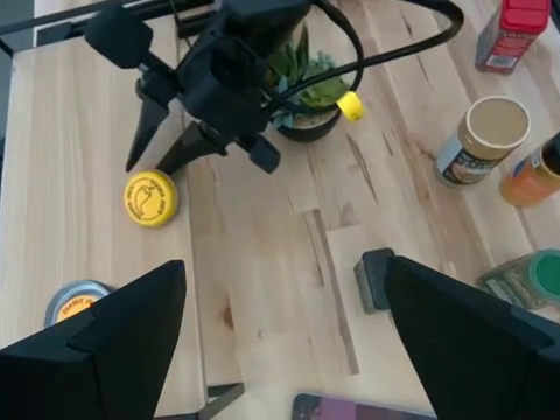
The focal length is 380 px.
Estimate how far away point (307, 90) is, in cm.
43.4
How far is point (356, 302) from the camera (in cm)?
43.8
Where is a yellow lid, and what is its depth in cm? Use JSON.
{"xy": [151, 196], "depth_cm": 33.6}
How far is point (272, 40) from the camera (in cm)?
30.0
